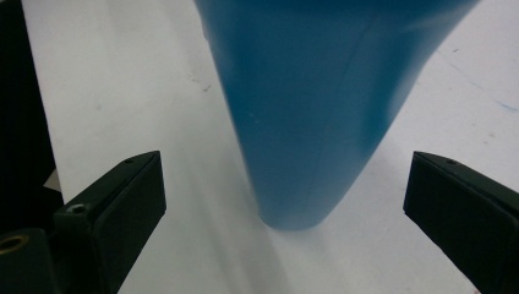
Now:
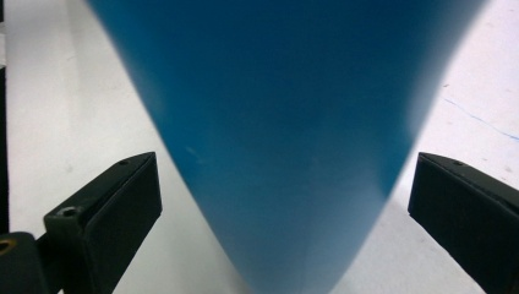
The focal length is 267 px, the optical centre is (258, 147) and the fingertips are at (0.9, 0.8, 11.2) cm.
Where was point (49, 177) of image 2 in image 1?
[80, 113]
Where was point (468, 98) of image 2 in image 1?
[473, 65]
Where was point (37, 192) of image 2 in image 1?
[71, 127]
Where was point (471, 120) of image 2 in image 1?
[471, 87]
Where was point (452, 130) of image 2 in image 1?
[451, 95]
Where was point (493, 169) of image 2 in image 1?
[479, 134]
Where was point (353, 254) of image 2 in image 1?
[343, 195]
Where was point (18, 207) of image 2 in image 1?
[58, 138]
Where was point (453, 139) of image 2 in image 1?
[450, 103]
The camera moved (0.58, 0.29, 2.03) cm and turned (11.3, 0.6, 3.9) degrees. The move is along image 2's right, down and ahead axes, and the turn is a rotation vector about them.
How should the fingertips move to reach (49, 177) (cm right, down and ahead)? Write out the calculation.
Match in image 1: (80, 113)
Lens distortion: small
Without the rotation = (80, 113) rotated by (-11.3, -0.6, -3.9) degrees = (76, 178)
Shift in x = 76 - 49 = 27 px
Pixels from centre = 76 - 258 = -182 px
Depth = (focal length × move right - pixels from centre × move ahead) / shift = (267 × 0.58 - (-182) × 2.03) / 27 = (154.86 - (-369.46)) / 27 = 524.32 / 27 = 19.4 cm
Right of the camera ≈ -15.4 cm
Down from the camera ≈ 2.2 cm
From the fingertips = (right, down, depth) - fingertips = (-15.4, 2.2, 19.4) - (0.9, 0.8, 11.2) = (-16.3, 1.4, 8.2) cm
Between the fingers? no
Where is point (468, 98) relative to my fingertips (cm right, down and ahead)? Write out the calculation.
Match in image 1: (473, 65)
Lens distortion: small
Without the rotation = (473, 65) rotated by (-11.3, -0.6, -3.9) degrees = (455, 107)
Shift in x = 455 - 468 = -13 px
Pixels from centre = 455 - 258 = 197 px
Depth = (focal length × move right - pixels from centre × move ahead) / shift = (267 × 0.58 - 197 × 2.03) / (-13) = (154.86 - 399.91) / (-13) = -245.05 / (-13) = 18.9 cm
Right of the camera ≈ 15.1 cm
Down from the camera ≈ -3.5 cm
From the fingertips = (right, down, depth) - fingertips = (15.1, -3.5, 18.9) - (0.9, 0.8, 11.2) = (14.2, -4.3, 7.7) cm
Between the fingers? no
